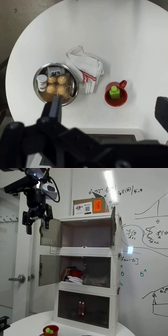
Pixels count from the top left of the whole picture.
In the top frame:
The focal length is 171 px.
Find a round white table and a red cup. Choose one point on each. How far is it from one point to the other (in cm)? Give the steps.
Round white table: at (150, 56), depth ≈ 72.5 cm
Red cup: at (116, 102), depth ≈ 73.6 cm
Gap in the image plane ≈ 24.3 cm
Depth gap = 73.6 - 72.5 = 1.1 cm
Distance = √(gap in the image plane² + depth gap²) = √(24.3² + 1.1²) = 24.3 cm
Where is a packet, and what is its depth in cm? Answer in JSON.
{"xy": [70, 84], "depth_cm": 74.3}
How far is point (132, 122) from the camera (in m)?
0.84
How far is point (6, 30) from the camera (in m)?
1.53
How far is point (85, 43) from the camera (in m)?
0.74
